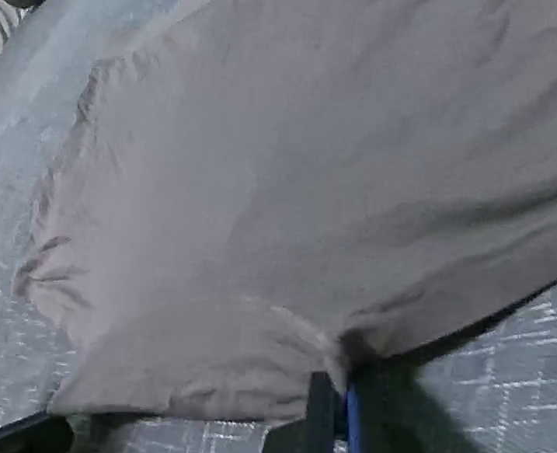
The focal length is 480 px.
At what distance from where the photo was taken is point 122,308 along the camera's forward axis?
22.6 cm

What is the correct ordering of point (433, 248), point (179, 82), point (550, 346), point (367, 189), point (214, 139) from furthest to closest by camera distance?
point (179, 82) > point (214, 139) > point (367, 189) > point (433, 248) > point (550, 346)

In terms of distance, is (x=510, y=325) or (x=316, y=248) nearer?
(x=510, y=325)

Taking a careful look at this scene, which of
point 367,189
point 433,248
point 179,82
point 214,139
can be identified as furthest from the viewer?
point 179,82

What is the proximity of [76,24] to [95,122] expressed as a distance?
339 millimetres

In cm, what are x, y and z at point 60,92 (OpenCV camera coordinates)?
(-23.9, -14.7, 47.6)

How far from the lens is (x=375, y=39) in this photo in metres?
0.191

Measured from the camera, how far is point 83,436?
218 millimetres

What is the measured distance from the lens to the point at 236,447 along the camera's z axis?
15.7 cm

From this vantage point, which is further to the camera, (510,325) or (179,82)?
(179,82)

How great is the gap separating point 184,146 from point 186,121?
0.018 meters

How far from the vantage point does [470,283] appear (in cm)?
12.6

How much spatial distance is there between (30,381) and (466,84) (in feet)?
0.981

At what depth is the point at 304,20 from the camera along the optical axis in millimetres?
228

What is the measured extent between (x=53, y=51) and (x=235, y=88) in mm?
506

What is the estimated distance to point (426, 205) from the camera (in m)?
0.143

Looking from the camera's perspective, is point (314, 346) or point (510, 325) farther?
point (314, 346)

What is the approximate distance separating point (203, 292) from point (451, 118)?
11.5 cm

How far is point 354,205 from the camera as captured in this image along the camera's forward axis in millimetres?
162

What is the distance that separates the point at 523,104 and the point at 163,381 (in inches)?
6.49

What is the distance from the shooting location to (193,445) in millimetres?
170

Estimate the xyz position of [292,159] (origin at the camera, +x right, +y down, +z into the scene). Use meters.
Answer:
(0.005, -0.026, 0.191)

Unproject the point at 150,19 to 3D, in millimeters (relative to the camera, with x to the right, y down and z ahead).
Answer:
(-115, -180, 387)
